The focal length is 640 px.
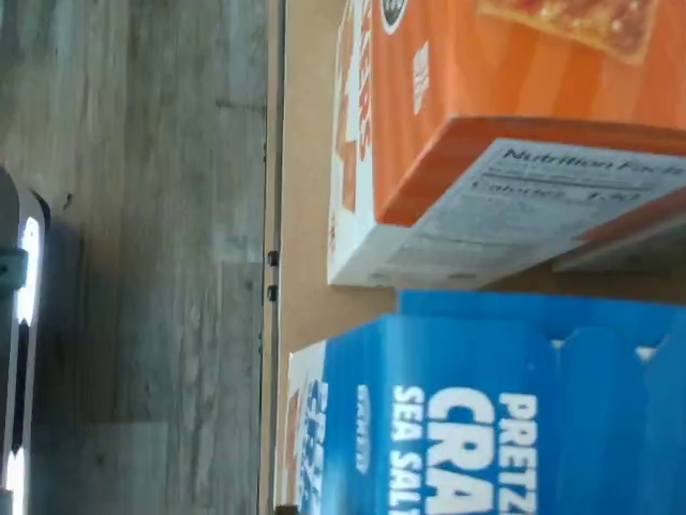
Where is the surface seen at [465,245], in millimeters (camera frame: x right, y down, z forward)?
(38, -8, 213)

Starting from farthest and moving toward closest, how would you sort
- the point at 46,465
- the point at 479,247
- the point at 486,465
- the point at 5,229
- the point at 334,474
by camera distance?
the point at 46,465 → the point at 5,229 → the point at 479,247 → the point at 334,474 → the point at 486,465

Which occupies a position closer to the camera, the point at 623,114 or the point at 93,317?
the point at 623,114

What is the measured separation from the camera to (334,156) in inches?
11.89

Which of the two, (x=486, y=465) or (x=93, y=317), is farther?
(x=93, y=317)

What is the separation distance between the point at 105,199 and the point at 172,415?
1.163 ft

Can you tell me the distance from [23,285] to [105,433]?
0.39 meters

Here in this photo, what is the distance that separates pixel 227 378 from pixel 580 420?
3.068ft

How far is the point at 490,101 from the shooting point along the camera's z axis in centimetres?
11.7

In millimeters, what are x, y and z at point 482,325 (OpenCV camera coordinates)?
(22, 10, 110)

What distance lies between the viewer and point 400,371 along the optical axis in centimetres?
10.8

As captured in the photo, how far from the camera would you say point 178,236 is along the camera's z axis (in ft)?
3.39

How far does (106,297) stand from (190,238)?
0.507 feet

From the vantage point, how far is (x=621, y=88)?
120 mm

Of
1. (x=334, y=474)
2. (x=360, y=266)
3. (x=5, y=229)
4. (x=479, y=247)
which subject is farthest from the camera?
(x=5, y=229)

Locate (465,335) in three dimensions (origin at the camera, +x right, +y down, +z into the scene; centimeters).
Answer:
(1.9, 1.1, 11.0)

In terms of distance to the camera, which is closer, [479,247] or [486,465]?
[486,465]

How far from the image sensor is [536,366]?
0.11 meters

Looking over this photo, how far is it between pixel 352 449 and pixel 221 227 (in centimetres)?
94.3

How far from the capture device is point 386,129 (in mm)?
176

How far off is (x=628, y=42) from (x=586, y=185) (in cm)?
3.5

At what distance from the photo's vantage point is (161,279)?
1016mm

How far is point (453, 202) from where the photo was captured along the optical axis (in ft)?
0.55
